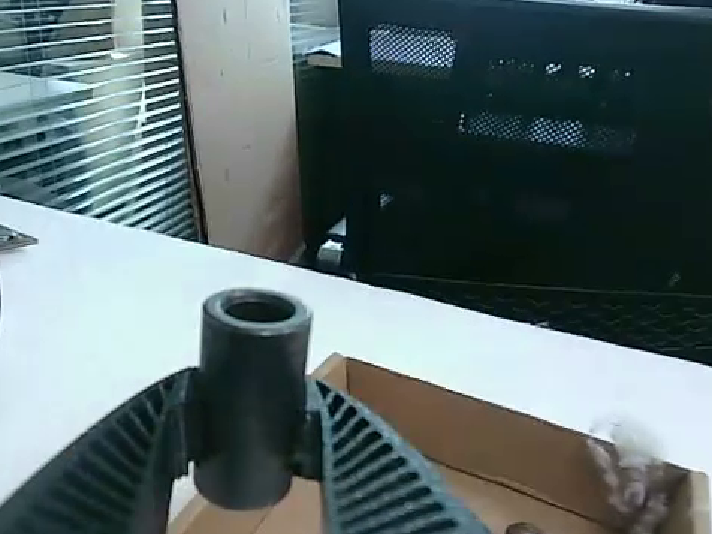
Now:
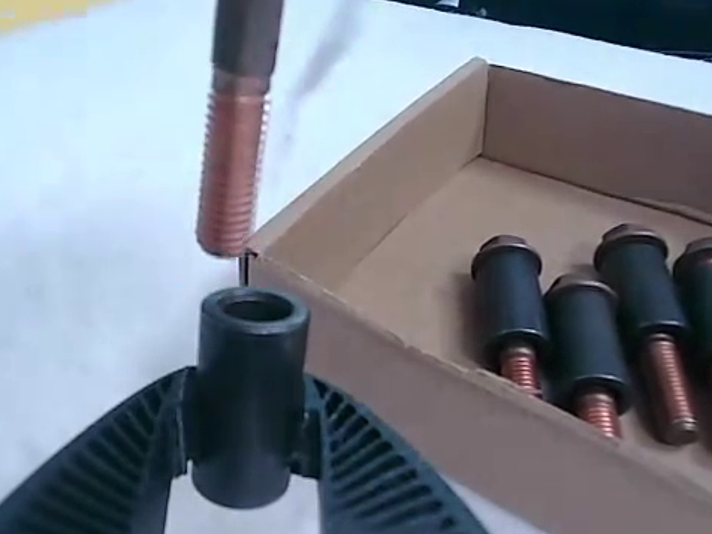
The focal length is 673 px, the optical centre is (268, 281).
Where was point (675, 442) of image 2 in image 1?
out of view
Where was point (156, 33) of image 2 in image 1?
[68, 304]
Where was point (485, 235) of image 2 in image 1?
hidden
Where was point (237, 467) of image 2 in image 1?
moved
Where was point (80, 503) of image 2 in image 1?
on the gripper
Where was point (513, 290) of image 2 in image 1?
out of view
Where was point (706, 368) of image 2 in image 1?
out of view
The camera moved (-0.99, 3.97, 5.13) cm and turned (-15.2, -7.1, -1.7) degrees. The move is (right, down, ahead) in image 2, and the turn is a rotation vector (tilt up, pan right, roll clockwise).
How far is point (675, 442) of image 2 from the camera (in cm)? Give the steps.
Match in image 1: out of view, so can't triangulate
Depth ≈ 18.7 cm
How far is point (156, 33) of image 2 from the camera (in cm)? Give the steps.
Match in image 1: (68, 304)
Lens distortion: small
Corrected for the turn = (68, 304) rotated by (15.2, 7.1, 1.7) degrees = (154, 120)
Disparity in y = 120 - 33 = 87 px
Pixels from centre = 120 - 281 = -161 px
Depth = (focal length × move down - pixels from centre × move ahead) / disparity = (673 × 3.97 - (-161) × 5.13) / 87 = (2671.81 - (-825.93)) / 87 = 3497.74 / 87 = 40.2 cm
